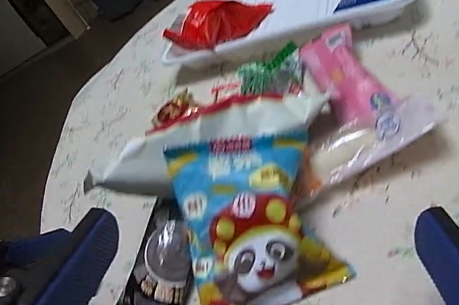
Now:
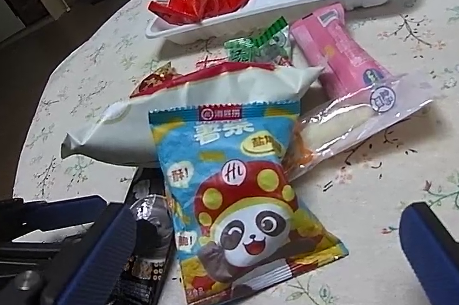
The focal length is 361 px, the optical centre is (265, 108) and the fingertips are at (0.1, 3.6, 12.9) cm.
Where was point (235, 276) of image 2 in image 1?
[249, 299]
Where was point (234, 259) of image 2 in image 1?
[247, 284]
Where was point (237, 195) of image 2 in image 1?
[247, 225]
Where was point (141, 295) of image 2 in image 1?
out of view
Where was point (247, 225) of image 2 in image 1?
[258, 253]
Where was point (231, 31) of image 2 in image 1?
[245, 55]
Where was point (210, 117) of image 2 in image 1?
[222, 150]
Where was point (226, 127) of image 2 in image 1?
[236, 160]
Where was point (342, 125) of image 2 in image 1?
[349, 151]
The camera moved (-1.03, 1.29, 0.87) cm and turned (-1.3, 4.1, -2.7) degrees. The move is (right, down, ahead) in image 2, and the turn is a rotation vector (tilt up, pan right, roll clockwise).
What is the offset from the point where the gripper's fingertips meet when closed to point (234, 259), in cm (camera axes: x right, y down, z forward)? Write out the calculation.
In image 1: (247, 284)
Lens distortion: significant, but it mostly cancels in the depth
Without the rotation = (247, 284) rotated by (1.3, -4.1, 2.7) degrees = (213, 274)
Shift in x = 213 - 234 = -21 px
Pixels from centre = 213 - 265 = -52 px
Depth = (focal length * move right - pixels from centre * move ahead) / shift = (361 * (-1.03) - (-52) * 0.87) / (-21) = (-371.83 - (-45.24)) / (-21) = -326.59 / (-21) = 15.6 cm
Right of the camera: about -1.4 cm
Down from the camera: about 7.0 cm
Offset = (right, down, depth) - fingertips = (-1.4, 7.0, 15.6) - (0.1, 3.6, 12.9) = (-1.5, 3.4, 2.7) cm
Would closing now pinch that exact spot? no
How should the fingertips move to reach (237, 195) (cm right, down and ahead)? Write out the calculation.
In image 1: (247, 225)
Lens distortion: small
Without the rotation = (247, 225) rotated by (1.3, -4.1, 2.7) degrees = (216, 215)
Shift in x = 216 - 237 = -21 px
Pixels from centre = 216 - 265 = -49 px
Depth = (focal length * move right - pixels from centre * move ahead) / shift = (361 * (-1.03) - (-49) * 0.87) / (-21) = (-371.83 - (-42.63)) / (-21) = -329.2 / (-21) = 15.7 cm
Right of the camera = (x - centre x) * depth / focal length = (237 - 265) * 15.7 / 361 = -1.2 cm
Down from the camera = (y - centre y) * depth / focal length = (195 - 108) * 15.7 / 361 = 3.8 cm
Offset = (right, down, depth) - fingertips = (-1.2, 3.8, 15.7) - (0.1, 3.6, 12.9) = (-1.3, 0.2, 2.8) cm
Would closing now pinch that exact spot? no
